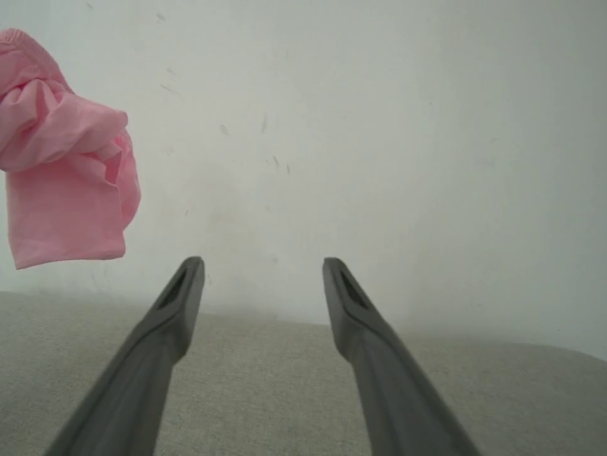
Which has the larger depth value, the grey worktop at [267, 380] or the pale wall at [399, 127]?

The pale wall

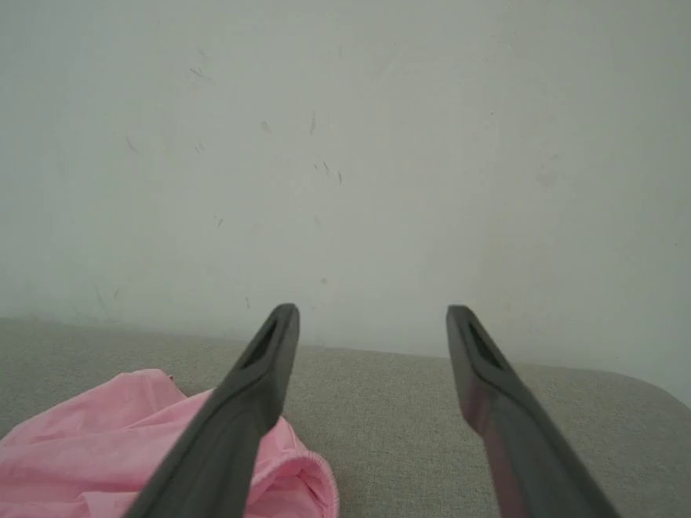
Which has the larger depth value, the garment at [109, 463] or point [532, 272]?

Point [532, 272]

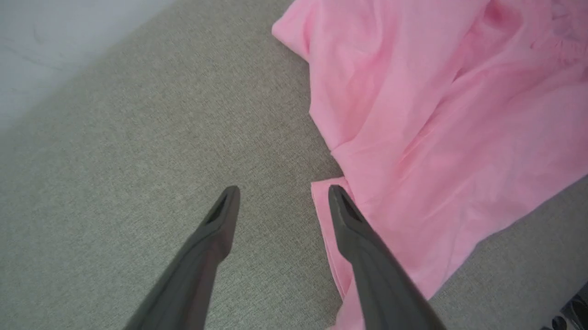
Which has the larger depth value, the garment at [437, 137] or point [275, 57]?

Point [275, 57]

